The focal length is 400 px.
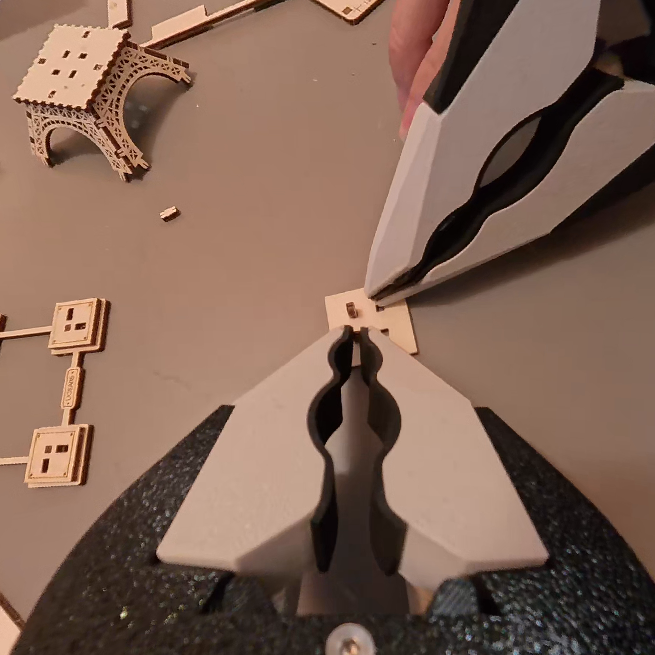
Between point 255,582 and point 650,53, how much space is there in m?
0.16

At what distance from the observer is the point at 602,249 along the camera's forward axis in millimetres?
149

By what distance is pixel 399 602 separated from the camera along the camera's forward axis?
0.397 ft

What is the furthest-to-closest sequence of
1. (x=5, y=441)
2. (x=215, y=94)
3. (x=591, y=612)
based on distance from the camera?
(x=215, y=94), (x=5, y=441), (x=591, y=612)

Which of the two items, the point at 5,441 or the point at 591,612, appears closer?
the point at 591,612

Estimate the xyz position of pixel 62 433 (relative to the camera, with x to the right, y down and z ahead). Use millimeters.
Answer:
(-110, 46, 172)

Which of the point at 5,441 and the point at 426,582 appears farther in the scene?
the point at 5,441

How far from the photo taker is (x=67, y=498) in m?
0.17

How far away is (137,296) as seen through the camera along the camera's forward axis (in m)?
0.20

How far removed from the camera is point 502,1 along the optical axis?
98 millimetres

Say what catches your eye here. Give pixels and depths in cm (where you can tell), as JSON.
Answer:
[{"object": "tiny peg", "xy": [350, 309], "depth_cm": 16.1}, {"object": "small square wooden plate", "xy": [393, 329]}, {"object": "loose peg", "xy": [168, 213], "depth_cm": 20.7}]

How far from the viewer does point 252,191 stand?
0.20m

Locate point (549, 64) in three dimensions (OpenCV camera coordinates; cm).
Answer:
(5.6, -6.4, 10.6)

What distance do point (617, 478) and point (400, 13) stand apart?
0.16 meters

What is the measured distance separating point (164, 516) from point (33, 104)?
23.1 centimetres

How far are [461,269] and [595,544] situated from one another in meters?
0.10

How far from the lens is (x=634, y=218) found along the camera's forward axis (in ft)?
0.49

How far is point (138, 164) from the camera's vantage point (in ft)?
0.72
